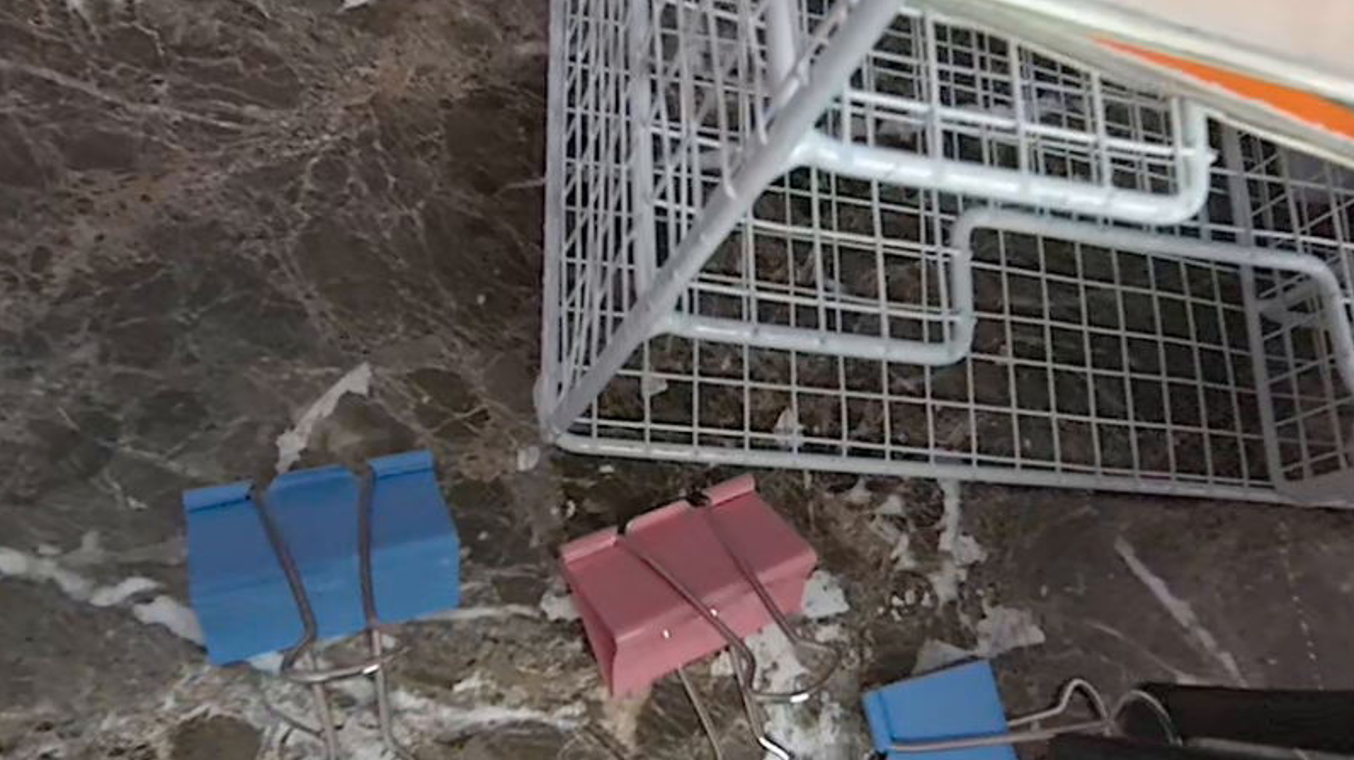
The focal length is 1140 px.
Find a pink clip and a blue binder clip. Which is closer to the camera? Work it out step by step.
Pink clip: at (682, 578), depth ≈ 25.0 cm
Blue binder clip: at (318, 556), depth ≈ 22.4 cm
Depths: 22.4 < 25.0
Closer: blue binder clip
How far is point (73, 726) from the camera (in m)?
0.222
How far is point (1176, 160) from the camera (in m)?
0.156
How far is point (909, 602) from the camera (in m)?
0.292
